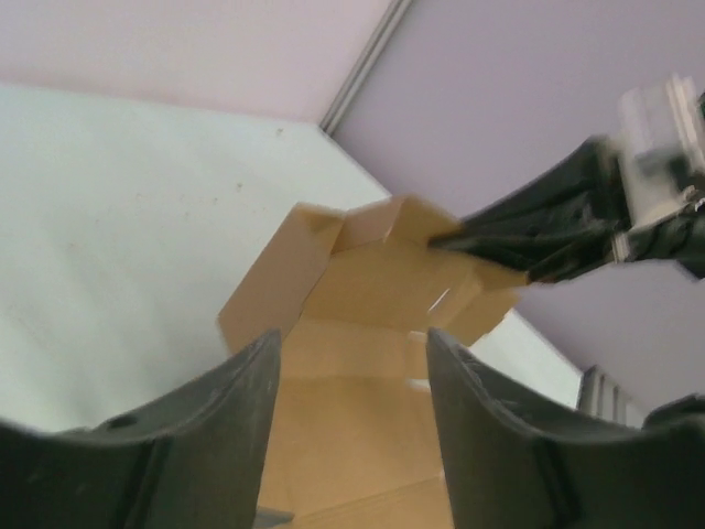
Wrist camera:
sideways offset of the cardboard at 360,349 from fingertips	Right 0.9 cm.
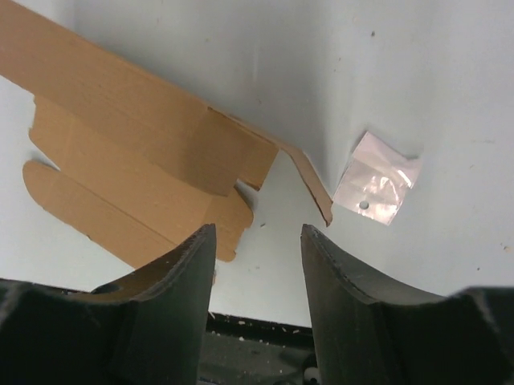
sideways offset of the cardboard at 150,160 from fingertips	Left 6.7 cm.
